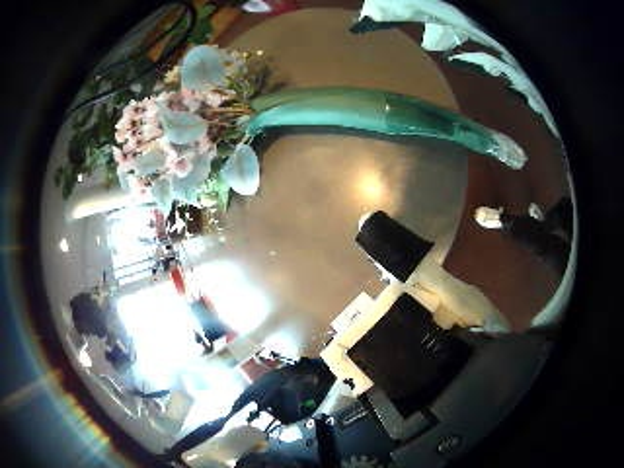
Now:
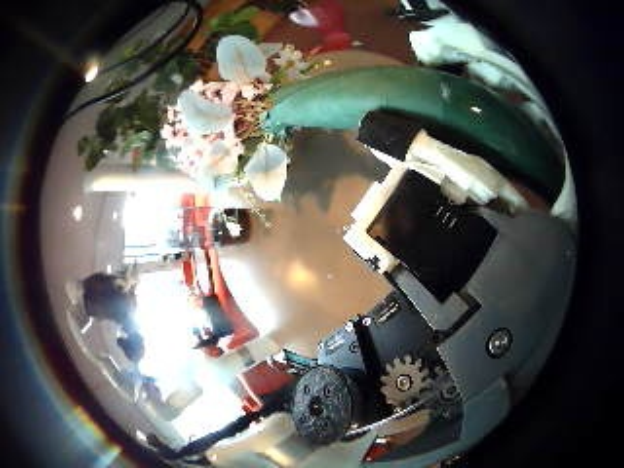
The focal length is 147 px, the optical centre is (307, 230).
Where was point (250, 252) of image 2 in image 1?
[205, 243]
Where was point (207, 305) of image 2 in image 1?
[197, 309]
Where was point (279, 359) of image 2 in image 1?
[266, 356]
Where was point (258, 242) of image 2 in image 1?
[209, 230]
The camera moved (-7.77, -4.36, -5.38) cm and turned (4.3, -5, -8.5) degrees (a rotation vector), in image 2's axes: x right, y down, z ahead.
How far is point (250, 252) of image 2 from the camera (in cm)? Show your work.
Same point in image 1: (205, 243)
Lens distortion: too large to triangulate
Depth ≈ 42.5 cm
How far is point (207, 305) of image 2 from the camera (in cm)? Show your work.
Same point in image 1: (197, 309)
Lens distortion: too large to triangulate
Depth ≈ 96.3 cm
